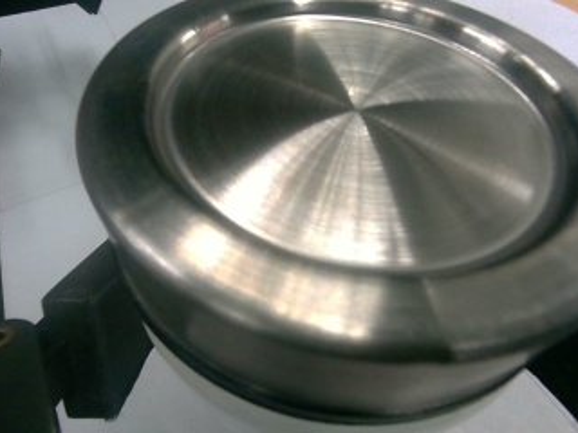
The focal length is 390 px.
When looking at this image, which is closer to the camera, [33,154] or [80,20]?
[33,154]

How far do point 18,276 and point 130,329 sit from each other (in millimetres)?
167

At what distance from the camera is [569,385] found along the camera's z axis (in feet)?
0.246

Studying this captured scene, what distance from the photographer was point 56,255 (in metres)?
0.211

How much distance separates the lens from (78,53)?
0.334m

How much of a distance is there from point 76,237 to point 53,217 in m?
0.023

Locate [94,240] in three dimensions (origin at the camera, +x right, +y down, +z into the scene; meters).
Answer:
(-0.107, 0.013, 0.216)

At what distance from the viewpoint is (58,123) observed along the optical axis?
277 mm

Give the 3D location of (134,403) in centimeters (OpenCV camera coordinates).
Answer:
(-6.5, 7.9, 16.5)

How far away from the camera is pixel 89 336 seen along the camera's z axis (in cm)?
6.5

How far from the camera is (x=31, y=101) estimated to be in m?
0.293

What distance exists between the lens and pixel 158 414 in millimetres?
163

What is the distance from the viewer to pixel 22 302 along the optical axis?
19.4cm

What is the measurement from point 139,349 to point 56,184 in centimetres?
20.2

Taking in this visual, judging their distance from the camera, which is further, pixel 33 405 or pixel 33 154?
pixel 33 154

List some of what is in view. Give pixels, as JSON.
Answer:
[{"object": "steel lid", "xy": [358, 154]}]
